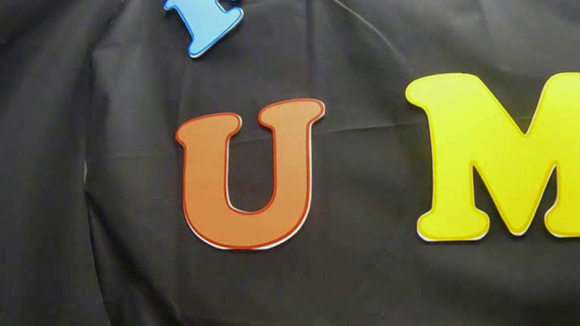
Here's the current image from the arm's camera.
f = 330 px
How far back from the lens is the spot at (x=206, y=283)? A rough figure will do. Spell it out. nineteen inches
Please identify which of the spot at (x=328, y=235) and the spot at (x=190, y=318) is nearest the camera. the spot at (x=328, y=235)
In this picture, how far from the camera is the spot at (x=281, y=71)? A rough figure will do. Spell it out. eighteen inches
For this image, determine the depth of the spot at (x=291, y=291). A rough figure will do. Spell it out. seventeen inches
depth from camera for the spot at (x=472, y=222)
A rough figure will do. Spell it out. fourteen inches
